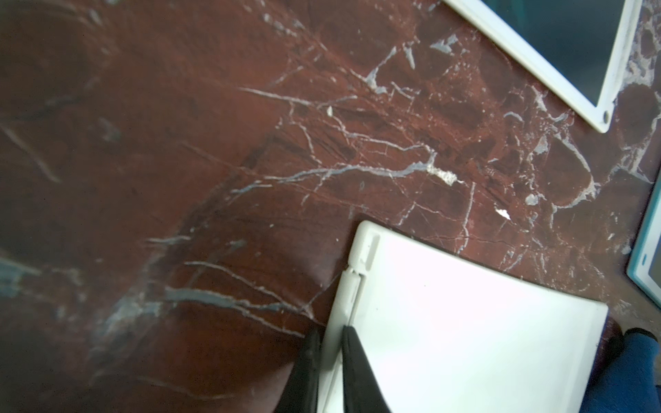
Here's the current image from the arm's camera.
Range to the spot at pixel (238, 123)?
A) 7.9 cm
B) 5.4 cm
A
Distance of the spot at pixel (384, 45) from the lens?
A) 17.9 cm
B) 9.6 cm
B
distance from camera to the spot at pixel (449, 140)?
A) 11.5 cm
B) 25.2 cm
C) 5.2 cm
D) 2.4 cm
A
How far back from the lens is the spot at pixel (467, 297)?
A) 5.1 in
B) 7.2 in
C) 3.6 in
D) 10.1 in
A
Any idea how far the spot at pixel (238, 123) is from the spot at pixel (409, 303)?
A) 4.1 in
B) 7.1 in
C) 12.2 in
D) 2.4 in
A
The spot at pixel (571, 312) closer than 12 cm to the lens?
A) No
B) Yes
A
